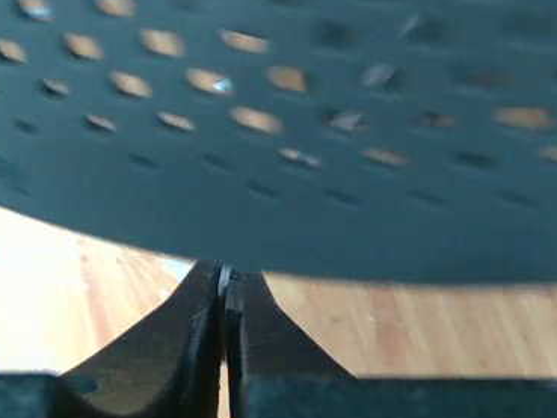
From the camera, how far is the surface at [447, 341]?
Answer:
0.339 m
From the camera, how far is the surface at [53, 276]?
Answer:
0.328 m
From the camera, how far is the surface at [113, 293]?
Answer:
0.329 m
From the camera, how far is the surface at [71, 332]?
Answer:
0.323 m
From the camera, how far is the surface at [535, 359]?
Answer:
0.342 m
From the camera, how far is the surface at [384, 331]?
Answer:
0.338 m
